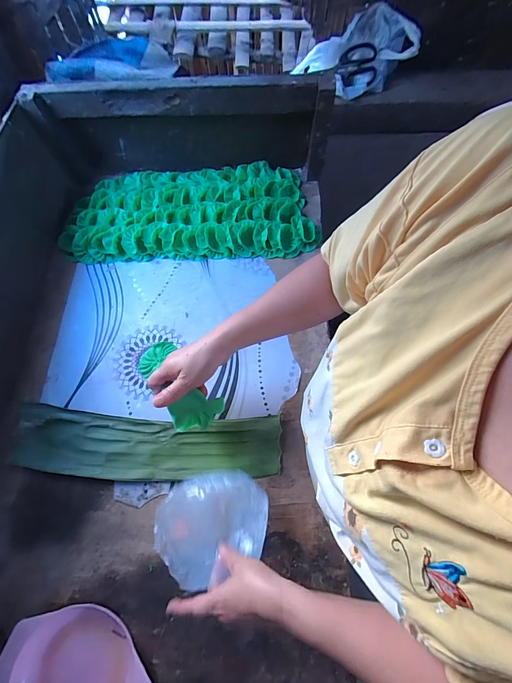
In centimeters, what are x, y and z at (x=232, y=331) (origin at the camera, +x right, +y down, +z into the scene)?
(-2.9, -1.2, 39.7)

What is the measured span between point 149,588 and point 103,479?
0.530 feet

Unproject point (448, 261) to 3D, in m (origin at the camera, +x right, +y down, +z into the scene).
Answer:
(0.128, -0.053, 0.211)

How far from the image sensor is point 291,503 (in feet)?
1.536

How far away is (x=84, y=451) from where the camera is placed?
19.63 inches

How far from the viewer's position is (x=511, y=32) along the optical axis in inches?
23.26

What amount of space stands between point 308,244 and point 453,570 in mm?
539

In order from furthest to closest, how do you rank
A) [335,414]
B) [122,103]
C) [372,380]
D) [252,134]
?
[252,134], [122,103], [335,414], [372,380]

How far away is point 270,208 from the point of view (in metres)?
0.637

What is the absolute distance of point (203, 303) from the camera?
0.592 meters

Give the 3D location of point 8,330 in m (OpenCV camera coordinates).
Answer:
(-0.406, -0.018, 0.522)

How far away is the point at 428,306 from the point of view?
0.751 feet

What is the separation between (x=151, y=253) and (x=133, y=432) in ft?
1.119

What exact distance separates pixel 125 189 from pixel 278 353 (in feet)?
1.585

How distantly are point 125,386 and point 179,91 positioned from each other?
51.5 centimetres

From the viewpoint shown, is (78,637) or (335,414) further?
(78,637)

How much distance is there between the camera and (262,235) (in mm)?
611

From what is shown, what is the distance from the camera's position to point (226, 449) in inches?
19.61

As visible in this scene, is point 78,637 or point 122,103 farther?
point 122,103

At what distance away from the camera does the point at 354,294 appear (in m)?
0.349

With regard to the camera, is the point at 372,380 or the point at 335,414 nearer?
the point at 372,380

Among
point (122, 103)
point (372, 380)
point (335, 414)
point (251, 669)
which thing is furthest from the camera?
point (122, 103)

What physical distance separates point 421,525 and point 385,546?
0.046m
